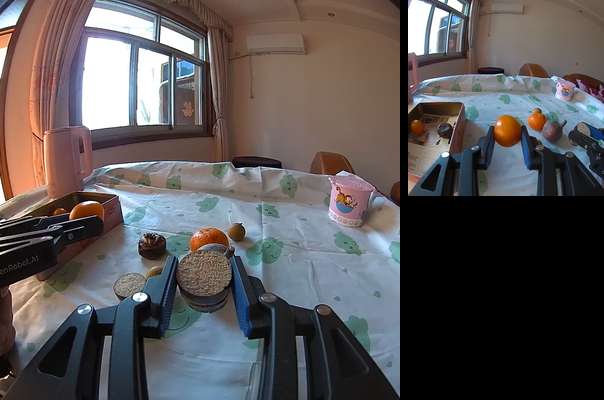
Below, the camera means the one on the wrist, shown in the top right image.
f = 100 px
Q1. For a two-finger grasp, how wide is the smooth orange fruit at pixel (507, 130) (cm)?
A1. ~3.0 cm

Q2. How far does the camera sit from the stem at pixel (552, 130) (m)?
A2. ~0.184 m

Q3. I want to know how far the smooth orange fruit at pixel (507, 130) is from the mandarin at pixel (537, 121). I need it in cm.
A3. ~14.0 cm

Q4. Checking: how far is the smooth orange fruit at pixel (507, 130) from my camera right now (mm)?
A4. ~102 mm

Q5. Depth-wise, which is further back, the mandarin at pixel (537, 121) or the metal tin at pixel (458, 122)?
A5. the mandarin

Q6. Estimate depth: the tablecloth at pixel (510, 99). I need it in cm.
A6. ~37.5 cm

